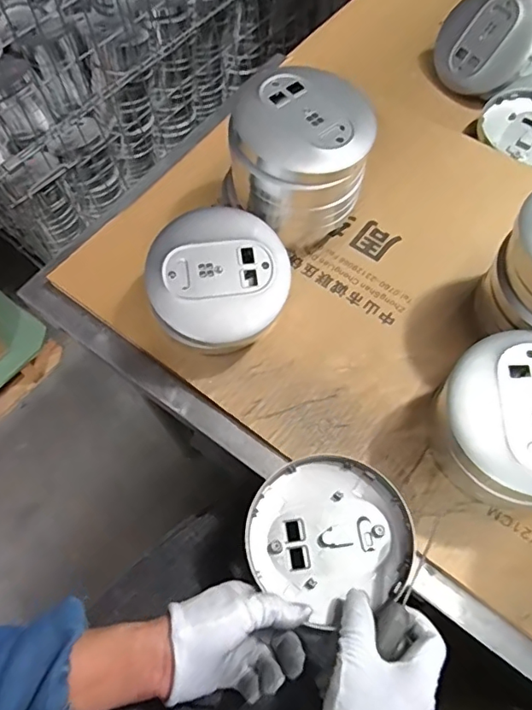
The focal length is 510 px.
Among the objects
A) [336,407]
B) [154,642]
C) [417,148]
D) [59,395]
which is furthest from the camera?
[59,395]

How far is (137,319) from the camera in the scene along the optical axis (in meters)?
0.532

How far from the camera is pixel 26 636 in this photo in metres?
0.336

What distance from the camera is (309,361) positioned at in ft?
1.682

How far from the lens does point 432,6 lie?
0.797m

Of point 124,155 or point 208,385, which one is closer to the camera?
point 208,385

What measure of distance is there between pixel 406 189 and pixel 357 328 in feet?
0.643

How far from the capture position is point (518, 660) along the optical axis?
0.402 m

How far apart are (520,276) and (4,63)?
1.180 m

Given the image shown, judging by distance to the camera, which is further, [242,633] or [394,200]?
[394,200]

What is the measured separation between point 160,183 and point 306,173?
21.8 centimetres

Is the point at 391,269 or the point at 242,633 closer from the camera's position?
the point at 242,633

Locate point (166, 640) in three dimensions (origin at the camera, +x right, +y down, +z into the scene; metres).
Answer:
(-0.069, 0.196, 0.349)

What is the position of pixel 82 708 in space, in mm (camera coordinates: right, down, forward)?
(-121, 234, 334)

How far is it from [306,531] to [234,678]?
0.400 ft

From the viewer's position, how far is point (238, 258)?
478mm

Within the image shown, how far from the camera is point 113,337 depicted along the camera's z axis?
537 millimetres

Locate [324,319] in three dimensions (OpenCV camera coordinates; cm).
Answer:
(6.1, -3.7, 53.3)

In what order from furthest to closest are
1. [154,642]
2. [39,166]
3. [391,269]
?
[39,166]
[391,269]
[154,642]

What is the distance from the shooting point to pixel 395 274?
551mm

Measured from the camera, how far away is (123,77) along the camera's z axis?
1111 mm

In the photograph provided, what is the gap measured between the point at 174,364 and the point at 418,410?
0.242 m

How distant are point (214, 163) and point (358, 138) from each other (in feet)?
0.690
